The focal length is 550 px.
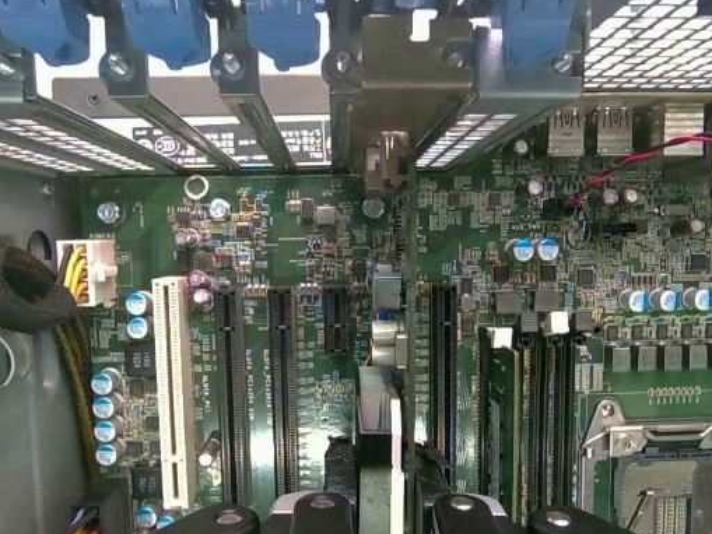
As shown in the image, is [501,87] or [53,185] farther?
[53,185]

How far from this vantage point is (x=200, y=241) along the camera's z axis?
21.0 cm

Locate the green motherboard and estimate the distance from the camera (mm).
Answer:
(288,227), 211 mm

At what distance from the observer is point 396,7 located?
0.098 metres

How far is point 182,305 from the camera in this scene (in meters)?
0.202

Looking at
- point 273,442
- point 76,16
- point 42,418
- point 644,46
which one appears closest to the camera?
point 76,16

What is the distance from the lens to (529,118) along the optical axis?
12.4cm

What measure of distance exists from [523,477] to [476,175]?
0.398 ft

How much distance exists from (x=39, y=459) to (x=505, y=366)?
16.5 cm

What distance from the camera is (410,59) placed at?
0.102 metres

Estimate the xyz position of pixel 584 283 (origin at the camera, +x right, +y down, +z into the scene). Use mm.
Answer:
(90, 6, 216)

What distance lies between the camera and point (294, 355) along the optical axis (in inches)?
8.38

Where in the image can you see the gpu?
(381,428)

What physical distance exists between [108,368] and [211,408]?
0.042 m

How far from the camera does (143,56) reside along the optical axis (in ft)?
0.328

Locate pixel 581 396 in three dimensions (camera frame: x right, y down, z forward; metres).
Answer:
(0.090, 0.052, 0.217)

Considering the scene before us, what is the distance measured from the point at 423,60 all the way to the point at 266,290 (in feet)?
0.419

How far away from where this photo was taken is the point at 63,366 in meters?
0.203

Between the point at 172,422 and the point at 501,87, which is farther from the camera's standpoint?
the point at 172,422
